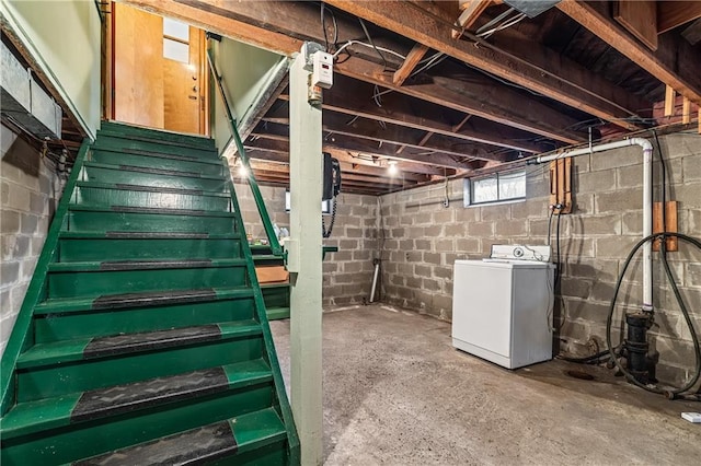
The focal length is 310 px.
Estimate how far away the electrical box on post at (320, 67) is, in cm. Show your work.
Endpoints: (322, 51), (322, 88)
Actual size ≈ 16.9 cm
Apparent size = 88 - 51 = 37 px
Distance from the camera = focal length * actual size / apparent size = 310 * 16.9 / 37 = 141.6 cm
